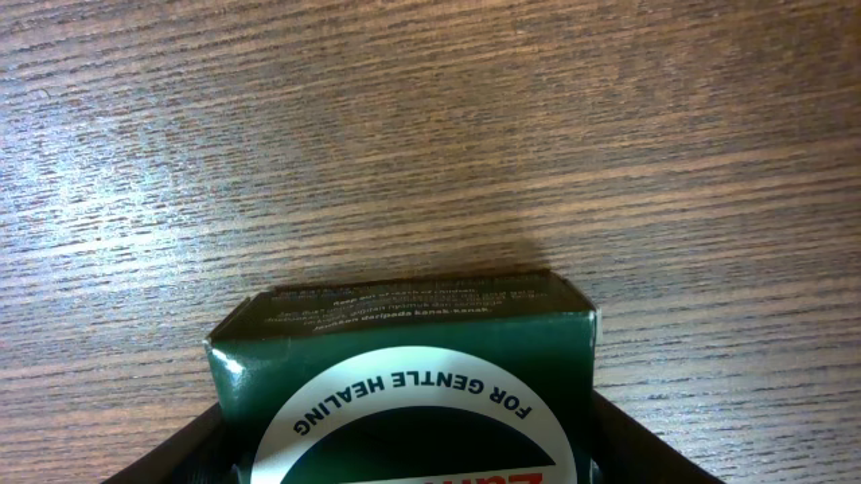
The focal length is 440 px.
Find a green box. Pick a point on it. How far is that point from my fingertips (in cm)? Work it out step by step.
Where the fingertips would meet: pixel (425, 400), depth ≈ 9.5 cm
Green box: pixel (398, 382), depth ≈ 7.0 cm
Ahead = object depth − fingertip depth = 7.0 − 9.5 = -2.5 cm
Right of the fingertips ≈ -0.4 cm
Down from the fingertips ≈ -1.2 cm
Total distance = √(ahead² + right² + down²) = √((-2.5)² + (-0.4)² + (-1.2)²) = 2.8 cm
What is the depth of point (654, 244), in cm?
9.0
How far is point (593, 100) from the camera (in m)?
0.085
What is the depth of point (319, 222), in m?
0.093
